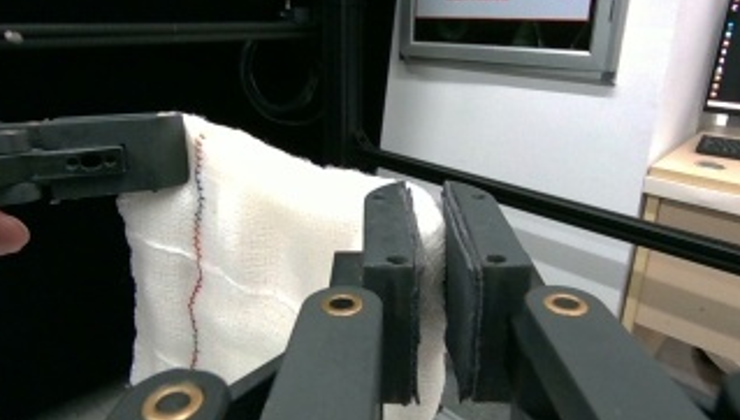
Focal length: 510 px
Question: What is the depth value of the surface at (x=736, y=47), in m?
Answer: 1.270 m.

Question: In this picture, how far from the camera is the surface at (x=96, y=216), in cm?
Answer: 126.2 cm.

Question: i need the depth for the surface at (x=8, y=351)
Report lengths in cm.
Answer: 122.5 cm.

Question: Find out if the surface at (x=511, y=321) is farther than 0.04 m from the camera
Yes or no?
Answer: Yes.

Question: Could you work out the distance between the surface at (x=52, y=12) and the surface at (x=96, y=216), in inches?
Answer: 19.9 in.

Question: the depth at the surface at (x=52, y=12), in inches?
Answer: 37.6 in.

